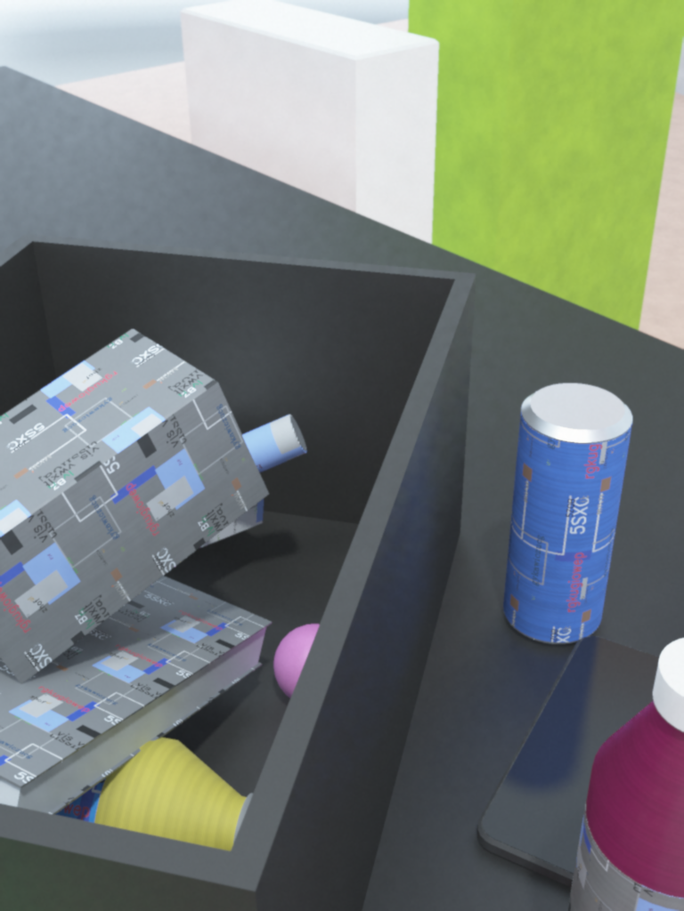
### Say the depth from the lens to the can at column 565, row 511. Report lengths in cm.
53.1 cm

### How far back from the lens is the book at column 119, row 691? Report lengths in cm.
43.8 cm

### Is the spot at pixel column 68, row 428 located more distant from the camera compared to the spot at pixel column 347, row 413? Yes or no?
no

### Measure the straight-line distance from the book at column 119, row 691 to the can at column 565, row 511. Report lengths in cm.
22.9 cm

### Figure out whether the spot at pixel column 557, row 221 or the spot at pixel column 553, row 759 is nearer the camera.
the spot at pixel column 553, row 759

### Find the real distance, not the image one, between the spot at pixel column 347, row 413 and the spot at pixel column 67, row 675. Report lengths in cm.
24.8 cm

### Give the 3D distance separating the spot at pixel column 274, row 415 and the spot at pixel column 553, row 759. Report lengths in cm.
25.3 cm

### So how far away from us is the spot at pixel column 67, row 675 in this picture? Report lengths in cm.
44.0 cm

